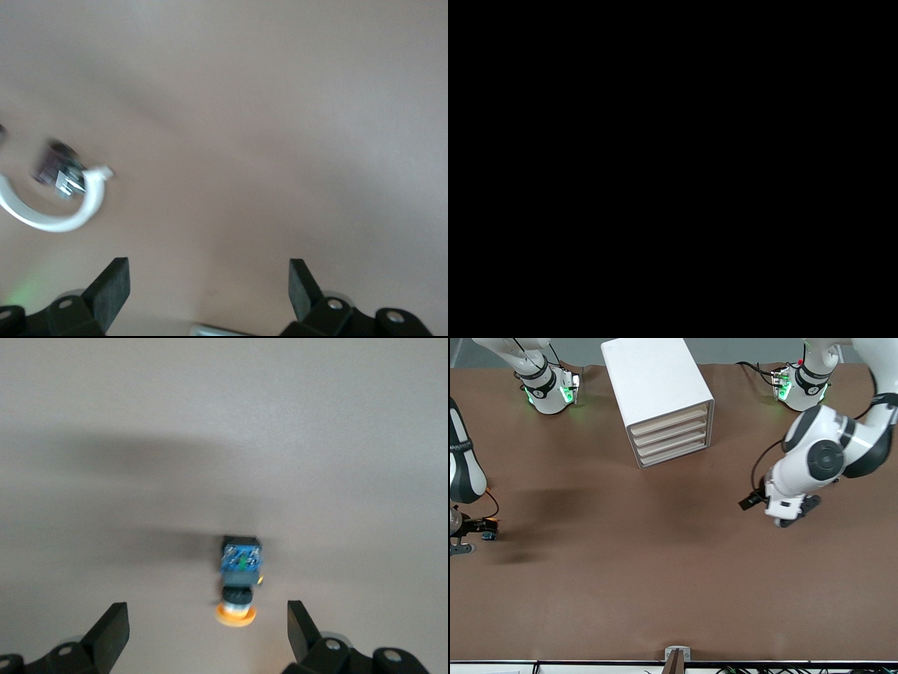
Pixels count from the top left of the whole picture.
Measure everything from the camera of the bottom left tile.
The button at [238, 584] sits 24.4 cm from the camera.
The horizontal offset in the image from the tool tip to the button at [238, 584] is 2.3 cm right.
